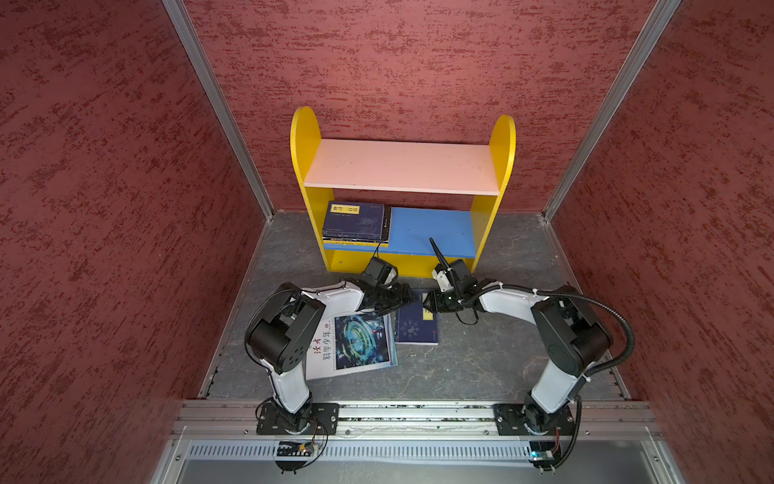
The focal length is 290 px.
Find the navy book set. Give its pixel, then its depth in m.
(351, 221), 0.949 m
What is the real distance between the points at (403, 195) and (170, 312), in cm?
85.6
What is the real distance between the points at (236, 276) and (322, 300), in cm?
65.6
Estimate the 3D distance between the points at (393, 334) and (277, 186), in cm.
75.2
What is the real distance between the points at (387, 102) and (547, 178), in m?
0.703
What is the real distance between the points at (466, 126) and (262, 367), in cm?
89.6
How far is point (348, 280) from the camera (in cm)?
70.8
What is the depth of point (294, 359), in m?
0.499
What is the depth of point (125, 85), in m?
0.607
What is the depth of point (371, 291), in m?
0.722
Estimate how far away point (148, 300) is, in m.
0.660
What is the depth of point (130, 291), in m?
0.615
